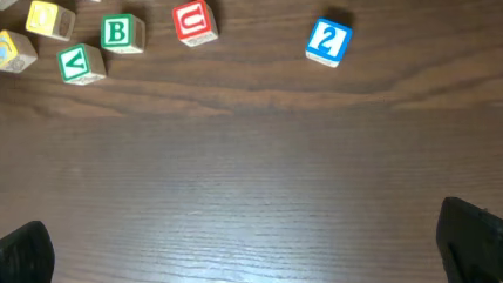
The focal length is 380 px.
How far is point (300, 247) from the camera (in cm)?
33.3
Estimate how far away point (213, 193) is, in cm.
35.1
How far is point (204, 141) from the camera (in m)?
0.355
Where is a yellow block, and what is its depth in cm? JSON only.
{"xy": [42, 13], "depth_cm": 36.2}
